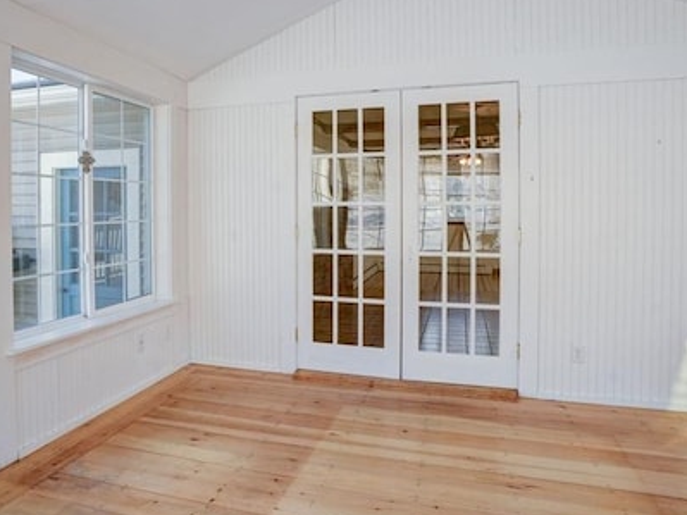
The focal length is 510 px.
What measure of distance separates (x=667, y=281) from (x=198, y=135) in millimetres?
3580

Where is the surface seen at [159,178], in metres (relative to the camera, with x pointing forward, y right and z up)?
(3.97, -1.51, 0.65)

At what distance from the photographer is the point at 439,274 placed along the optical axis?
3.91 meters

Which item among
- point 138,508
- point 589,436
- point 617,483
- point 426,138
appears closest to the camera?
point 138,508

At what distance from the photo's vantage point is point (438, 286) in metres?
3.93

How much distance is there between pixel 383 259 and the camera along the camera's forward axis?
13.1 ft

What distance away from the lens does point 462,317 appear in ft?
12.9

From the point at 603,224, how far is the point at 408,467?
2116 millimetres

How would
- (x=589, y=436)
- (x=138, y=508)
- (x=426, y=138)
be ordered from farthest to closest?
(x=426, y=138), (x=589, y=436), (x=138, y=508)

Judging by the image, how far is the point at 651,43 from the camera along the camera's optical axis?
348 centimetres

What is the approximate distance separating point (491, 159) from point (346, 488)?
244 centimetres

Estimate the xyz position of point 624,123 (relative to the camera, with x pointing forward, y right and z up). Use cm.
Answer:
(357, 184, 91)

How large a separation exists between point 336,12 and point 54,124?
7.38 feet

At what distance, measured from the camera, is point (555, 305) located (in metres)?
3.78

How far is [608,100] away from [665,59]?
15.6 inches

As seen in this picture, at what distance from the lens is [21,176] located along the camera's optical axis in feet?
8.91

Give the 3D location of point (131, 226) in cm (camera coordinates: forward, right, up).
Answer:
(374, -163, 24)

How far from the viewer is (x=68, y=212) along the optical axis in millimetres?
3066

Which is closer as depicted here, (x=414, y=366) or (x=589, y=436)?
(x=589, y=436)

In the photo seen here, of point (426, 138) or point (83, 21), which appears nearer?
point (83, 21)

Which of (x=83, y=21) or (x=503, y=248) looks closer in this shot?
(x=83, y=21)

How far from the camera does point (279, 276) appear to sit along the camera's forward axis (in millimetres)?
4139

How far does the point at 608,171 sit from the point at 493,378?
5.36 feet
